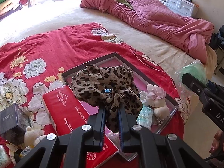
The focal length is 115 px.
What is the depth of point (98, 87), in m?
0.119
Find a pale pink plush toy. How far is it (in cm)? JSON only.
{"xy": [154, 100], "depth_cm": 27.7}
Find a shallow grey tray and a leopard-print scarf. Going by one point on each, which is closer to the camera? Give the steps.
Shallow grey tray: pixel (168, 98), depth ≈ 32.5 cm
Leopard-print scarf: pixel (106, 87), depth ≈ 13.1 cm
Comparison: 13.1 < 32.5
Closer to the camera: leopard-print scarf
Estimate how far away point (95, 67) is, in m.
0.134
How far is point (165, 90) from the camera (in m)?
0.370
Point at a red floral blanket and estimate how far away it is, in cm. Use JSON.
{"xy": [38, 49], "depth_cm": 46.0}
